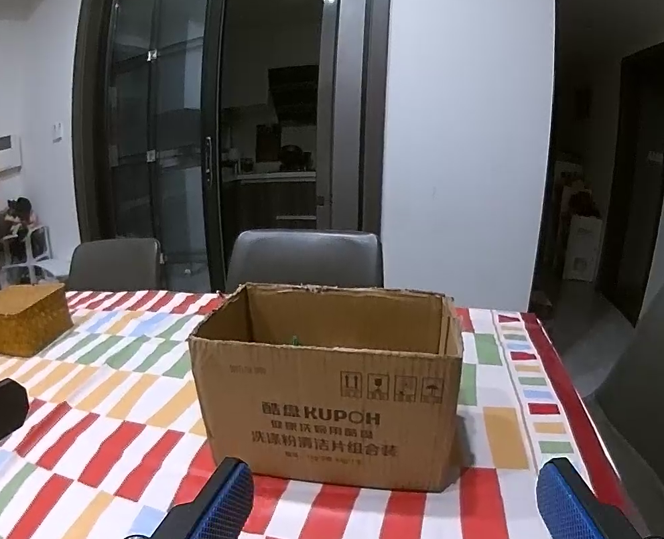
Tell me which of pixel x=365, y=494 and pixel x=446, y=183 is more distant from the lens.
pixel x=446, y=183
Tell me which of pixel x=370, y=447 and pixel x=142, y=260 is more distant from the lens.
pixel x=142, y=260
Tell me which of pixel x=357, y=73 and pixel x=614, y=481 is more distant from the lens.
pixel x=357, y=73
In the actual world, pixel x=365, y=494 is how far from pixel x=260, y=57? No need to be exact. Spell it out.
three thousand nine hundred five millimetres
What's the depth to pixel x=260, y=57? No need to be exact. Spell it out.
three thousand four hundred seventy-nine millimetres
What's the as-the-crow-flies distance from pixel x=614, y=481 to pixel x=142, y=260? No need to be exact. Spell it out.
one thousand sixty-seven millimetres
